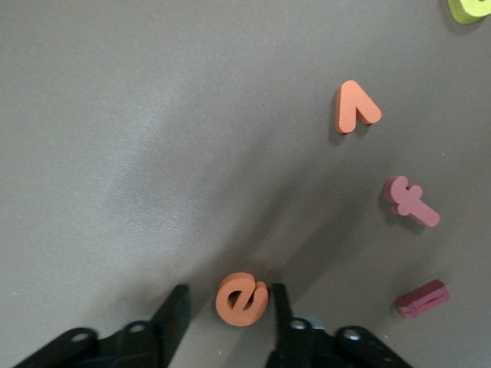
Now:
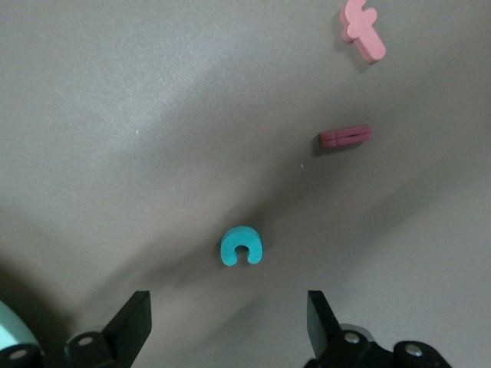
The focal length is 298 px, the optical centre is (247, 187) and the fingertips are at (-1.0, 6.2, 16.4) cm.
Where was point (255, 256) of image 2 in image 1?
out of view
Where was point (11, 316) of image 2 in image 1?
out of view
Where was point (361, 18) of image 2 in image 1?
[408, 196]
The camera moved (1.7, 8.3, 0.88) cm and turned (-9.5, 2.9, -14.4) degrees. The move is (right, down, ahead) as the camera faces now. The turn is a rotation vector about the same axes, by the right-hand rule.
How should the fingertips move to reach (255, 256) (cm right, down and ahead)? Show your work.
In image 1: out of view, so can't triangulate
Depth by eye: about 17.3 cm
Right of the camera = (x - centre x) * depth / focal length = (255 - 247) * 17.3 / 298 = 0.5 cm
Down from the camera = (y - centre y) * depth / focal length = (256 - 187) * 17.3 / 298 = 4.0 cm
From the fingertips = (right, down, depth) - fingertips = (0.5, 4.0, 17.3) - (-1.0, 6.2, 16.4) = (1.5, -2.2, 0.9) cm
Would the fingertips close on that exact spot? no
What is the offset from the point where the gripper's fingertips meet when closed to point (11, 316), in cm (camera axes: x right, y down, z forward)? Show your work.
In image 1: out of view, so can't triangulate
Depth by eye: about 15.1 cm
Right of the camera: about -12.1 cm
Down from the camera: about 6.6 cm
From the fingertips = (right, down, depth) - fingertips = (-12.1, 6.6, 15.1) - (-1.0, 6.2, 16.4) = (-11.1, 0.4, -1.3) cm
Would the fingertips close on that exact spot? no
